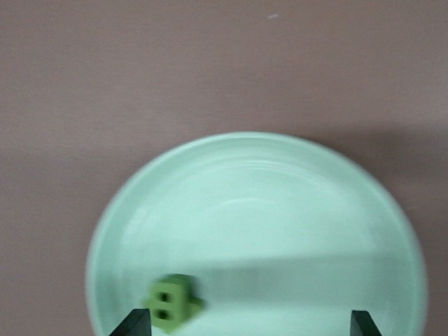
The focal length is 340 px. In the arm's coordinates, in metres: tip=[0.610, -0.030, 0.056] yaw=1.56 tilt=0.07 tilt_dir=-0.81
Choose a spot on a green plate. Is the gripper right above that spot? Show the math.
Green plate: at (373, 214)
Going straight down, the gripper lands at: (260, 283)
Offset right in the image: about 0.068 m
Offset up in the image: about 0.049 m
Image right, in the arm's axes = (cos(yaw), sin(yaw)) = (cos(1.56), sin(1.56)) = (0.011, 1.000)
Image up, in the arm's axes = (-sin(yaw), cos(yaw)) = (-1.000, 0.011)
Move = offset right * image right + offset up * image up = 0.068 * (0.011, 1.000) + 0.049 * (-1.000, 0.011) = (-0.048, 0.069) m
New position = tip + move = (0.610, -0.030) + (-0.048, 0.069) = (0.562, 0.039) m
Length of the move = sqrt((-0.048)^2 + 0.069^2) = 0.084 m
Lined up (within 0.02 m)? 0.084 >= 0.02, so no
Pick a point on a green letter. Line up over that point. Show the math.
Green letter: at (173, 302)
Going straight down, the gripper lands at: (260, 283)
Offset right in the image: about -0.054 m
Offset up in the image: about -0.007 m
Image right, in the arm's axes = (cos(yaw), sin(yaw)) = (cos(1.56), sin(1.56)) = (0.011, 1.000)
Image up, in the arm's axes = (-sin(yaw), cos(yaw)) = (-1.000, 0.011)
Move = offset right * image right + offset up * image up = -0.054 * (0.011, 1.000) + (-0.007) * (-1.000, 0.011) = (0.006, -0.054) m
New position = tip + move = (0.610, -0.030) + (0.006, -0.054) = (0.616, -0.084) m
Length of the move = sqrt(0.006^2 + (-0.054)^2) = 0.054 m
Lined up before the move (within 0.02 m)? 0.054 >= 0.02, so no
